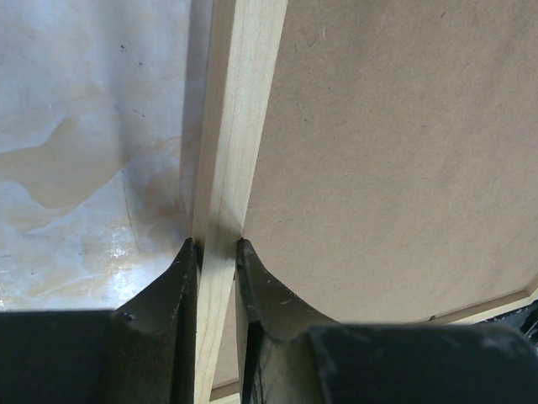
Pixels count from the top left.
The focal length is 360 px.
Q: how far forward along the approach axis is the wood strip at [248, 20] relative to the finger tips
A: 21 mm.
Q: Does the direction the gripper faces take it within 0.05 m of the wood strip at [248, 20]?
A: No.
